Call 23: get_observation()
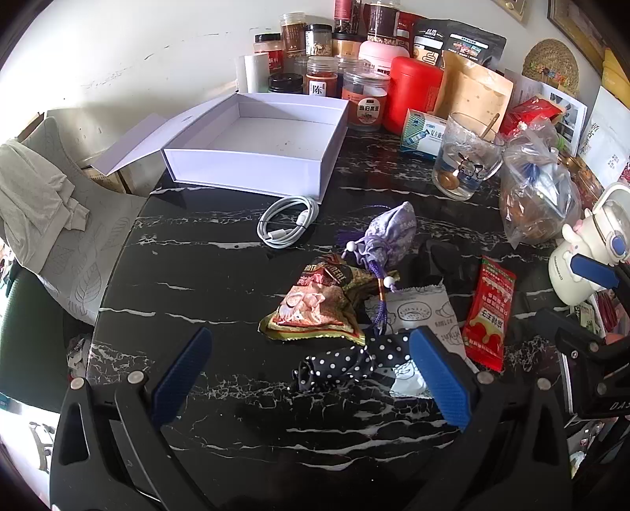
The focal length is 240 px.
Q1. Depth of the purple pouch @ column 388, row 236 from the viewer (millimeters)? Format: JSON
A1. {"value_mm": 186}

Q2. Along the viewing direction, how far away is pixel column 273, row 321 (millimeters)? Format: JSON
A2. {"value_mm": 186}

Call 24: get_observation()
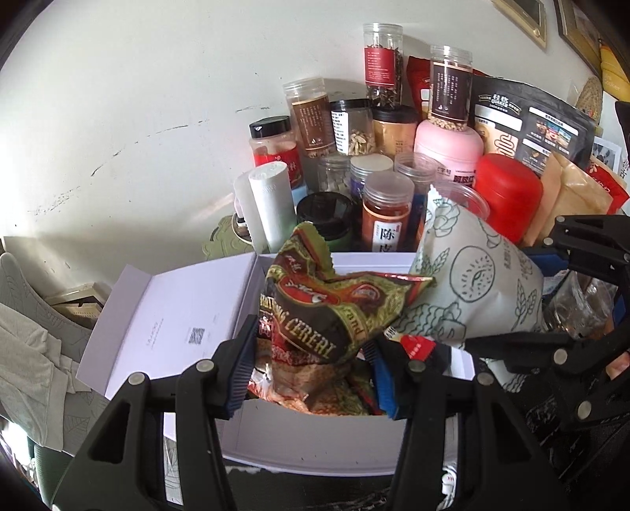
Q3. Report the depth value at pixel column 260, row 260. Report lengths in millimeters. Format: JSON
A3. {"value_mm": 289}

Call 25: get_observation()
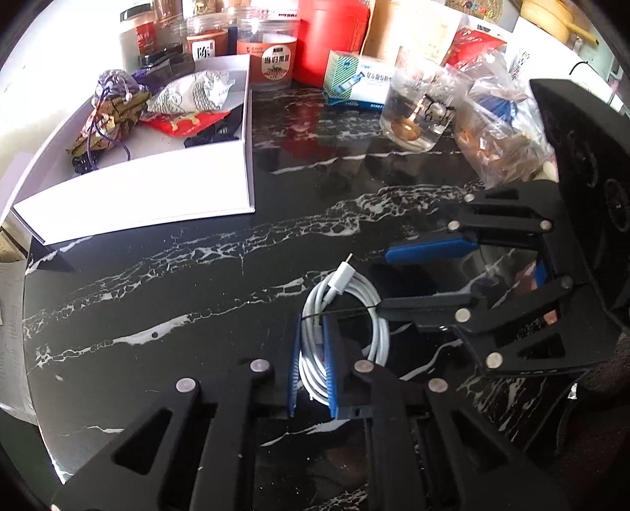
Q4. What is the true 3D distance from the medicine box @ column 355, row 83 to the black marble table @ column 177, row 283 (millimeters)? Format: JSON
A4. {"value_mm": 298}

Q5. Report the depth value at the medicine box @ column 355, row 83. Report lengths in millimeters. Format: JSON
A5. {"value_mm": 249}

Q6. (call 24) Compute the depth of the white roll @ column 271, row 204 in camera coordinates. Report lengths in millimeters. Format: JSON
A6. {"value_mm": 291}

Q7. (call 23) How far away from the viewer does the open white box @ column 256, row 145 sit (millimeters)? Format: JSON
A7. {"value_mm": 360}

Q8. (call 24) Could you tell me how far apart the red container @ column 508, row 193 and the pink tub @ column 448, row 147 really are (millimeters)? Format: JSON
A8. {"value_mm": 100}

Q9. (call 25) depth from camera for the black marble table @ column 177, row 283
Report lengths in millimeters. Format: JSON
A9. {"value_mm": 137}

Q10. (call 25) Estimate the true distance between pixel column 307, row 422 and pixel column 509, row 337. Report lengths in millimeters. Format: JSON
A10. {"value_mm": 112}

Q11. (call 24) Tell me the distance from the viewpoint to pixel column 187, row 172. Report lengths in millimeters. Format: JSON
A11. {"value_mm": 369}

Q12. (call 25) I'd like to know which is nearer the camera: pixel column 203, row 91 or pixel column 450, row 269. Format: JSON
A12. {"value": "pixel column 450, row 269"}

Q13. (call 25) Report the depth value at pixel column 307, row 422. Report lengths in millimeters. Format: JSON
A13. {"value_mm": 109}

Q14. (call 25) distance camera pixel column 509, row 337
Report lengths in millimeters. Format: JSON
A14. {"value_mm": 79}

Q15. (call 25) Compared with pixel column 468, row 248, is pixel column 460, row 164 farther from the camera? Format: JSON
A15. {"value": true}

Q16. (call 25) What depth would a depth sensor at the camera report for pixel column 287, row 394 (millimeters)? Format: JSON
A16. {"value_mm": 71}

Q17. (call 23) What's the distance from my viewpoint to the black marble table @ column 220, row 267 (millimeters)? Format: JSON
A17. {"value_mm": 234}

